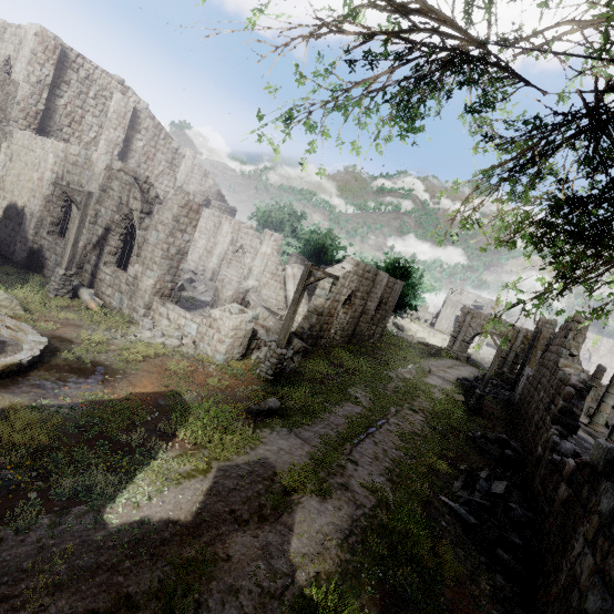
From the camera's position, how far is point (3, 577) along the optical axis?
4504mm

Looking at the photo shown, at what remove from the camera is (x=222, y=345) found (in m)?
13.6

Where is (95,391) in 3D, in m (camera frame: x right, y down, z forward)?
(-5.20, 2.10, 9.03)

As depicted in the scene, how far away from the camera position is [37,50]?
21.6 meters

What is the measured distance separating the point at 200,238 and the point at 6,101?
1568 cm

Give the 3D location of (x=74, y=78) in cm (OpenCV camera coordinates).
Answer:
(-1490, -1473, 2381)

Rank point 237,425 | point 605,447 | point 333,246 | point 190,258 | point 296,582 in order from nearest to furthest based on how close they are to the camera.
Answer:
1. point 296,582
2. point 605,447
3. point 237,425
4. point 190,258
5. point 333,246

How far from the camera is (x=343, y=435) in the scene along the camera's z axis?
36.7 ft

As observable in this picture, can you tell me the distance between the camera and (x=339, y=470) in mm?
9214

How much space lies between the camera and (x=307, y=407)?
485 inches

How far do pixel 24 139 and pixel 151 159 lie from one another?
9.34 meters

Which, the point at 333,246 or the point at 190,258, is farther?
the point at 333,246

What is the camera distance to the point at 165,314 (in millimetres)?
15533

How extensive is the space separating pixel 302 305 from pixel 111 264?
14.4 metres

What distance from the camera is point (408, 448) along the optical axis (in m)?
11.8

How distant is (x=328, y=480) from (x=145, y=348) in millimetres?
7776

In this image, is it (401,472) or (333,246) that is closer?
(401,472)

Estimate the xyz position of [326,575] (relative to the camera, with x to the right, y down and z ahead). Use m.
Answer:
(0.34, 4.55, 5.94)

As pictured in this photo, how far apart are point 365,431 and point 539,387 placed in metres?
10.5

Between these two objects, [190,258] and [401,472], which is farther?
[190,258]

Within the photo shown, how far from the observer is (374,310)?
2675 centimetres

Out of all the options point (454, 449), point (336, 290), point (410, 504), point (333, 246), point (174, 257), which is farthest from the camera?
point (333, 246)

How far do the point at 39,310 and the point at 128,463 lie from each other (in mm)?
9165
